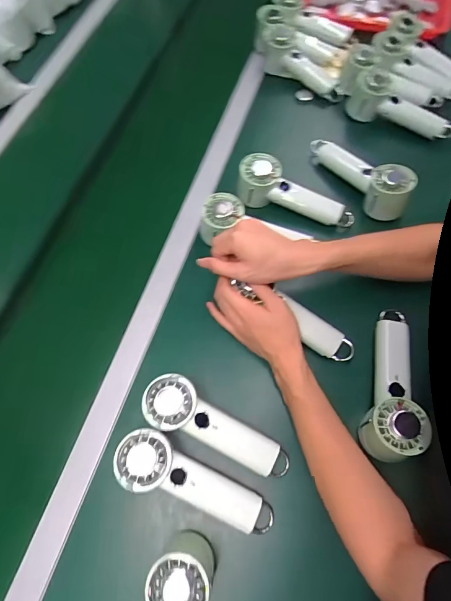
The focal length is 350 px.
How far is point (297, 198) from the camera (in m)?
0.555
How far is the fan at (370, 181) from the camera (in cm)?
58.3
